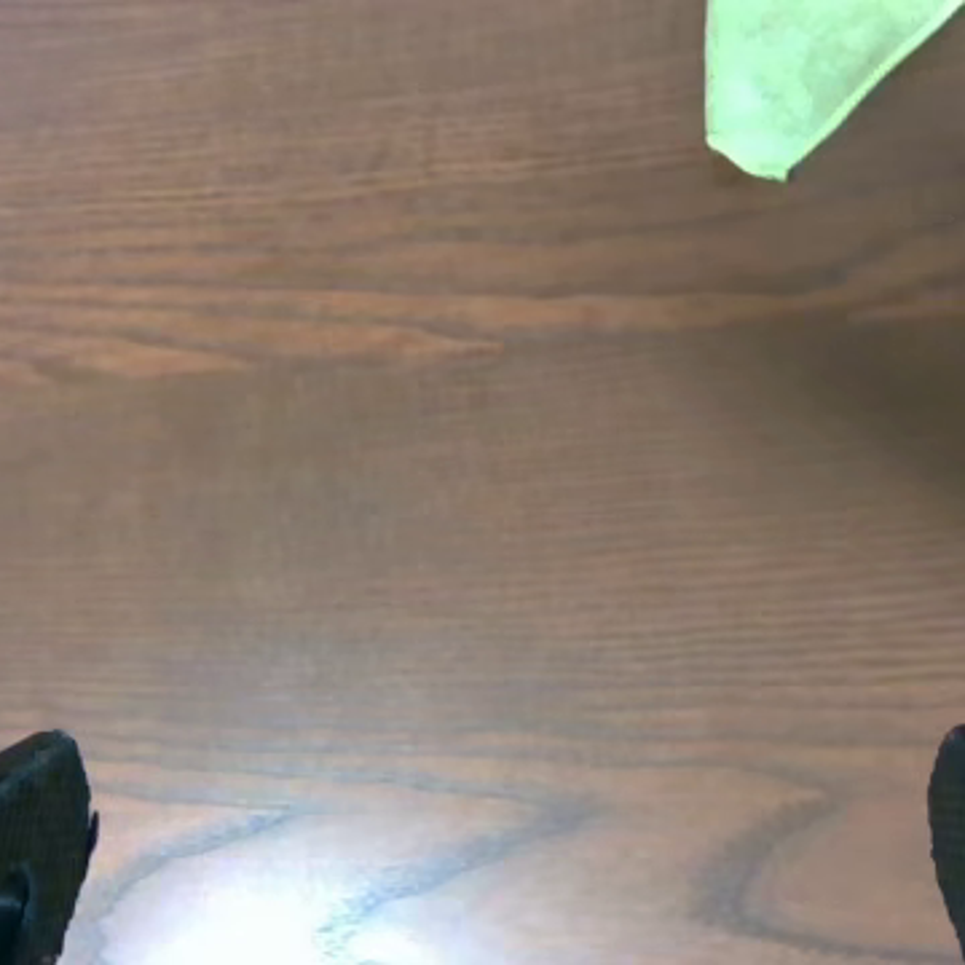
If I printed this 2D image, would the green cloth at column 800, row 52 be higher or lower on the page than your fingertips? higher
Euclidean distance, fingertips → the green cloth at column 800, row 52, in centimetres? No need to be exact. 36
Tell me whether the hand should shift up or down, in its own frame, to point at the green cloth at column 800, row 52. up
